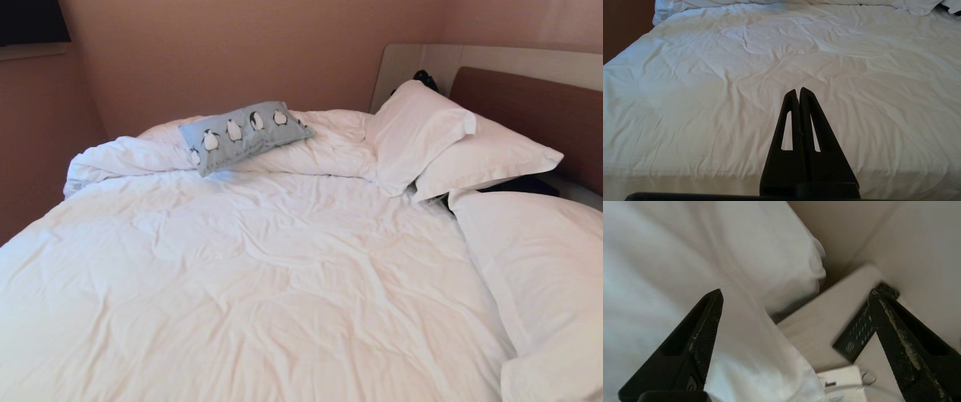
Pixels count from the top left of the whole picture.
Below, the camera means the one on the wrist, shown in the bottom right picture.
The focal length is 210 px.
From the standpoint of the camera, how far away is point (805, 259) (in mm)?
406

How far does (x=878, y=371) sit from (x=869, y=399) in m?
0.057

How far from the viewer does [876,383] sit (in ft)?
1.309

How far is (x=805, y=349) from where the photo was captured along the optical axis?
412 mm

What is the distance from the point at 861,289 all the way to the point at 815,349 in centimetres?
16.6

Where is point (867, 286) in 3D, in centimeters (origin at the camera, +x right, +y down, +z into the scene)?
(18.8, -3.1, 45.1)

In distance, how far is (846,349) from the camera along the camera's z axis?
1.343ft

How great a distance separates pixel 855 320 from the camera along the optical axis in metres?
0.428

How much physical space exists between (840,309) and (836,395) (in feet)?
0.561

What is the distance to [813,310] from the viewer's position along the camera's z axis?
433 mm

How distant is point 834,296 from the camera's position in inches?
17.43

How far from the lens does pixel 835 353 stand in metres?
0.413

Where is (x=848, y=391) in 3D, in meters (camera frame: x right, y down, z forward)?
(0.125, 0.170, 0.386)
